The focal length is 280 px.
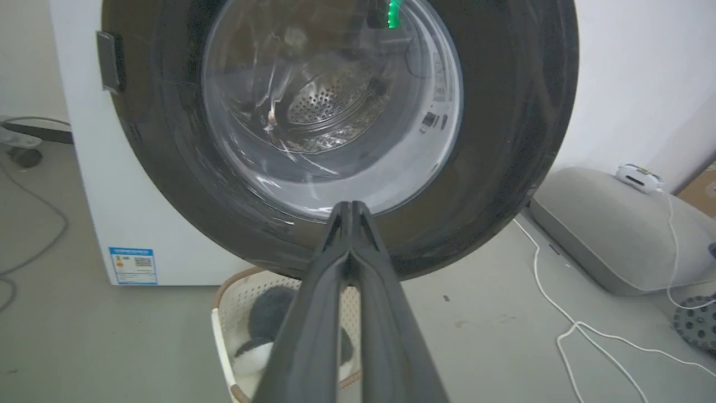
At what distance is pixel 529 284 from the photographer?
1.022 m

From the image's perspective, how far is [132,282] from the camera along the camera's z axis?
0.530 metres

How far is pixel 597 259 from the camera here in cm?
119.0

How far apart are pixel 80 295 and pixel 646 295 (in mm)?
2083

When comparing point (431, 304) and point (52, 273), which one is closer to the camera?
point (52, 273)

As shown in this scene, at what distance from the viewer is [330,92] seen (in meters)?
0.436

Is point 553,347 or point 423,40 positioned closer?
point 423,40

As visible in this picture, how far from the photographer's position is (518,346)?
77.4cm

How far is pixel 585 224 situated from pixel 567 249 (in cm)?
14.8

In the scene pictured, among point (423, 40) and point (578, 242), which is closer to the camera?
point (423, 40)

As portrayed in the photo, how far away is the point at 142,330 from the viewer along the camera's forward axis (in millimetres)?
507

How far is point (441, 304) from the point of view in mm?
809

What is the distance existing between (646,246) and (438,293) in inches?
41.74

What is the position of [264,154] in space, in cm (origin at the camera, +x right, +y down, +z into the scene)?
(-15.1, -6.6, 45.2)

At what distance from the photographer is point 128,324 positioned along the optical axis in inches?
19.99

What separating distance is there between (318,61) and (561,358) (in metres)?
1.027

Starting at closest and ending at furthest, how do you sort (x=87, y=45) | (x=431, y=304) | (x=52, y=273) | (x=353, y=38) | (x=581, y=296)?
(x=87, y=45)
(x=353, y=38)
(x=52, y=273)
(x=431, y=304)
(x=581, y=296)

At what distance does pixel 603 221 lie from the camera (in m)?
1.277

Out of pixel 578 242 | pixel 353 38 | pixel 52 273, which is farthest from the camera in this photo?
pixel 578 242

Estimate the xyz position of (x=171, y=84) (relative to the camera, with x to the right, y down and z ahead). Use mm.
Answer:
(-224, -135, 324)

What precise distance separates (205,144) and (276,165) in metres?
0.112

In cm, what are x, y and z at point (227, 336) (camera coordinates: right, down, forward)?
(-23.8, 26.2, 50.1)

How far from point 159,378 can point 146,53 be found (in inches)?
20.41
